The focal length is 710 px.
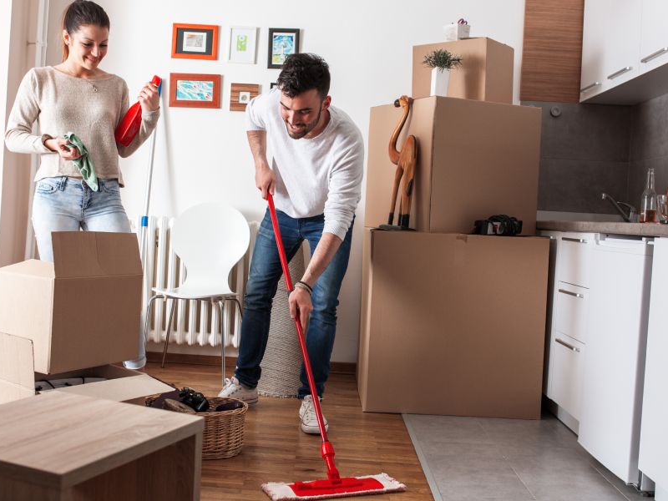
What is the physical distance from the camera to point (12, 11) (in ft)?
10.6

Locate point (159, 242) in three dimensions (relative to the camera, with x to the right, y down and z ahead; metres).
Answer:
(-0.82, -0.04, 3.31)

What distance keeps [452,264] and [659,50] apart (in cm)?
108

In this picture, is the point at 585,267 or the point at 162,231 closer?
the point at 585,267

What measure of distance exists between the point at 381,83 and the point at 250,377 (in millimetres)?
1570

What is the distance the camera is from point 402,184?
2873 mm

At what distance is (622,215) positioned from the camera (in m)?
3.24

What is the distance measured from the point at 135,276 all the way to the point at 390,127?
145 centimetres

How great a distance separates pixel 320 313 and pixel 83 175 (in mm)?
957

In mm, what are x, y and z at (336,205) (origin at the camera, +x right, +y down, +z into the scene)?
(7, -149, 2369)

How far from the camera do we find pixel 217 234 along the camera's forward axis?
328cm

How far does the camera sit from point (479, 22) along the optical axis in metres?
3.40

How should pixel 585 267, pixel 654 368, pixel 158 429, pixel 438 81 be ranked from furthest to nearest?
pixel 438 81, pixel 585 267, pixel 654 368, pixel 158 429

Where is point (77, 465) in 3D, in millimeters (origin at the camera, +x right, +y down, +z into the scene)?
(-305, 255, 832)

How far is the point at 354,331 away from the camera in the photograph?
347 centimetres

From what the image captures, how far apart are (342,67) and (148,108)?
131 centimetres

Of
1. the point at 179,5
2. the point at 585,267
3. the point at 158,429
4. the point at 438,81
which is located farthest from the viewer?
the point at 179,5

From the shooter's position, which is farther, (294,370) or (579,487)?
(294,370)

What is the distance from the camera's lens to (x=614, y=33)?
3.05 metres

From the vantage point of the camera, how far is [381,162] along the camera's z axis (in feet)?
10.1

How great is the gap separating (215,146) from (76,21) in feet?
4.07

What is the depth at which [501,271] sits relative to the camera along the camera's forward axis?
2.74 metres

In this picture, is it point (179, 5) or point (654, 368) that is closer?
point (654, 368)
